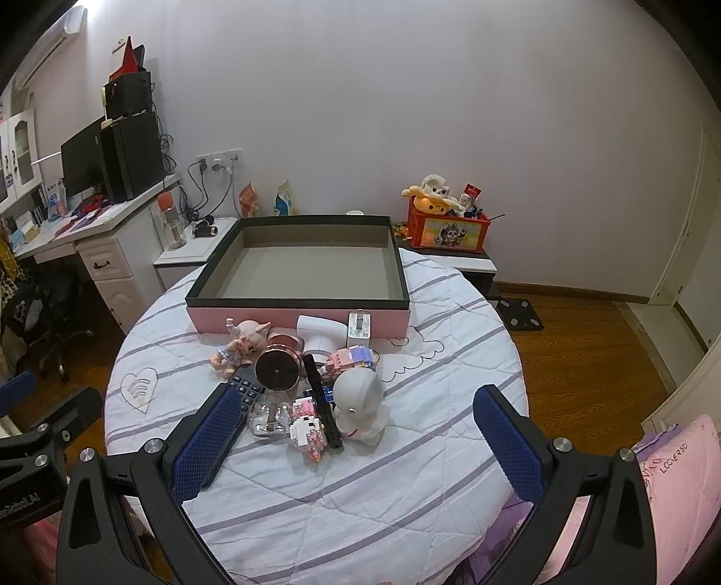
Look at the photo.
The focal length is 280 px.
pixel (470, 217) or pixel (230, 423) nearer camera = pixel (230, 423)
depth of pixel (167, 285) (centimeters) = 106.9
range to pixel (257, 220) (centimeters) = 48.0
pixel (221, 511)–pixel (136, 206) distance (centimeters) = 116.4
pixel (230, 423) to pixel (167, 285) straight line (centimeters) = 127.7
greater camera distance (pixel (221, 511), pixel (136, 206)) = pixel (136, 206)
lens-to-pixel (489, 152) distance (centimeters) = 103.7
